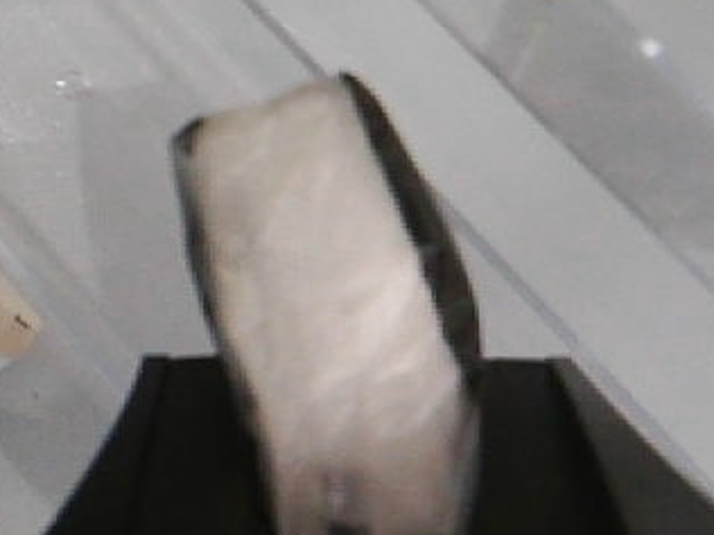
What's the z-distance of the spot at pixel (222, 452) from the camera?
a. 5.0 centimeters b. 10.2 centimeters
b.
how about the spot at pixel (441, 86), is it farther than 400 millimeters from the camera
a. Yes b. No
b.
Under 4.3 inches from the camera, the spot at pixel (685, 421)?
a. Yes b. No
b.
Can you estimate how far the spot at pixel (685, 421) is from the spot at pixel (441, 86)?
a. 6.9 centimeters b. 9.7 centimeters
b.
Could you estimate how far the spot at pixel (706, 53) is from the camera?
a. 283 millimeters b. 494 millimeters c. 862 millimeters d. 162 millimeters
a.
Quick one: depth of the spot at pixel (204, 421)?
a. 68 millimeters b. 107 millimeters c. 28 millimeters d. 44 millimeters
b.
